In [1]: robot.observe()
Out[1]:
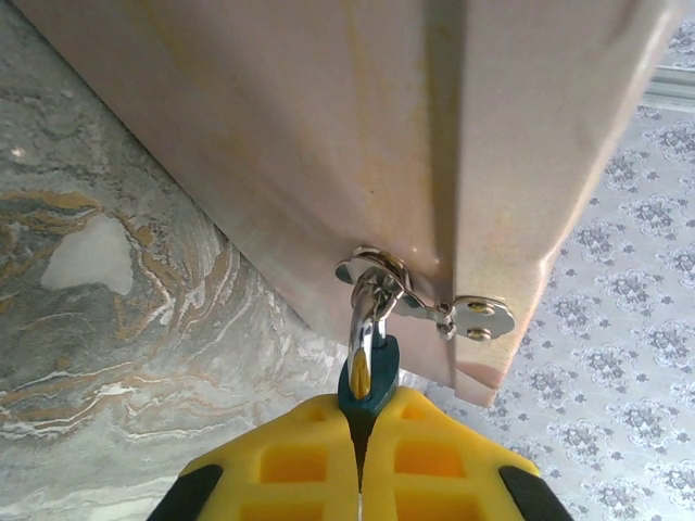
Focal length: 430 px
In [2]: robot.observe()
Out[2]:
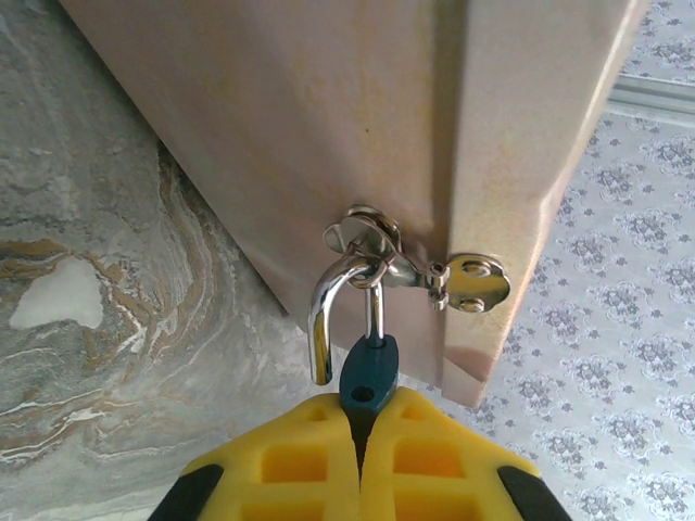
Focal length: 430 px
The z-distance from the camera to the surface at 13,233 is 84 millimetres.
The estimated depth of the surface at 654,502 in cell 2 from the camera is 578 millimetres.
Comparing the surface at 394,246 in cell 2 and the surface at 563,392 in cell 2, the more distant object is the surface at 563,392 in cell 2.
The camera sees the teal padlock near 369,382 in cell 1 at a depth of 83 millimetres.
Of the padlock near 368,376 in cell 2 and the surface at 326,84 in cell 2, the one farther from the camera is the padlock near 368,376 in cell 2.
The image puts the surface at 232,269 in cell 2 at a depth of 150 millimetres.
